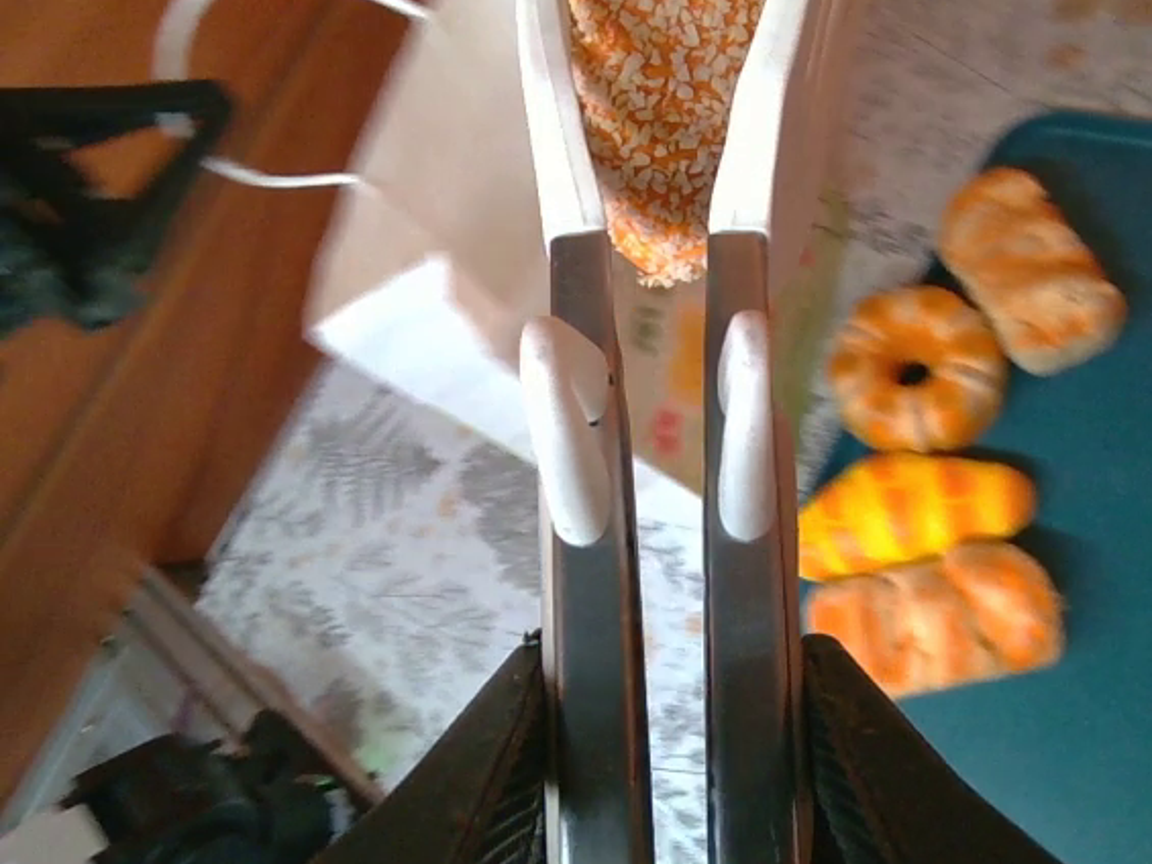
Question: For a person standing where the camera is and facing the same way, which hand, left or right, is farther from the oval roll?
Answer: left

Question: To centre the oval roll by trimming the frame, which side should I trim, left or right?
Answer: left

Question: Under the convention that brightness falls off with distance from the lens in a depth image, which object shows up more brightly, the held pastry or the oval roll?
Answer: the held pastry

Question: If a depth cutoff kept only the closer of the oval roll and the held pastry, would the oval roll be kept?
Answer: no

